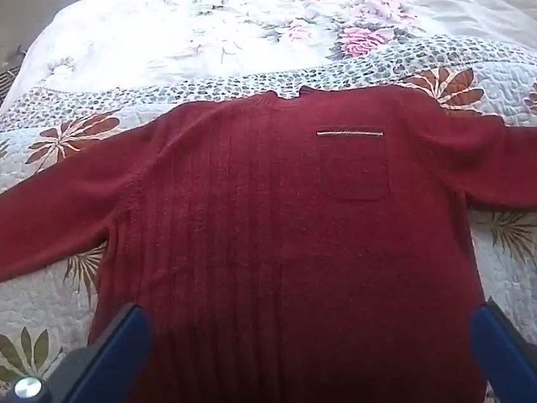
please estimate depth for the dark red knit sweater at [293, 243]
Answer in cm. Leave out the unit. 41.4
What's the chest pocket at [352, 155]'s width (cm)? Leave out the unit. 8.4
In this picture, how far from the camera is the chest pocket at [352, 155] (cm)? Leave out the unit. 47.3
